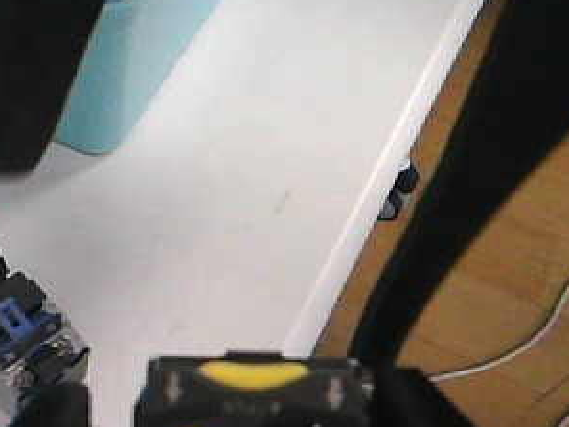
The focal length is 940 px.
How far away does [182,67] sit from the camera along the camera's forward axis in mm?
436

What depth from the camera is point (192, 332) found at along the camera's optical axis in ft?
1.211

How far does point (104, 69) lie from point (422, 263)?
0.222 metres

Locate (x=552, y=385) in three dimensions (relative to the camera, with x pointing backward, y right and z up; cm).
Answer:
(-129.3, 35.9, -23.0)

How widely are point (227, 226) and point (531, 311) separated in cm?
102.8

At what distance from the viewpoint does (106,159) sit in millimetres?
405

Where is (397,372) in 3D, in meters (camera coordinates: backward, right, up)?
(-0.109, 0.013, -0.018)

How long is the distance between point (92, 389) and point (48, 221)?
0.076m

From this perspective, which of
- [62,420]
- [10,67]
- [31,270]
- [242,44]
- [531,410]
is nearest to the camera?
[62,420]

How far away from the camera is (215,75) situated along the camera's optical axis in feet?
1.434

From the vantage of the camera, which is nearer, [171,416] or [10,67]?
[171,416]

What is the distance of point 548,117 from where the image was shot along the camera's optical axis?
0.455 feet

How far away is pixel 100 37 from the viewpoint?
1.106 feet

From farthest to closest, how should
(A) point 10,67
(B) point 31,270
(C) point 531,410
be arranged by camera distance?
(C) point 531,410
(B) point 31,270
(A) point 10,67

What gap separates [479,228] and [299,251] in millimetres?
242

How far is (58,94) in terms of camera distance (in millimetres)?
196

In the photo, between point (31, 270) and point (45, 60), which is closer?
point (45, 60)

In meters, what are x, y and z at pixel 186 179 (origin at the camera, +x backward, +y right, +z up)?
(-0.406, -0.042, 0.015)

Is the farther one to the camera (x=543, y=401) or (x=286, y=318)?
(x=543, y=401)

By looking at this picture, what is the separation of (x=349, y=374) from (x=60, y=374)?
0.780 feet

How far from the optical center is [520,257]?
54.79 inches

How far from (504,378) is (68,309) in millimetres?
1013

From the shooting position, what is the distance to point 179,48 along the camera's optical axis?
0.419 m
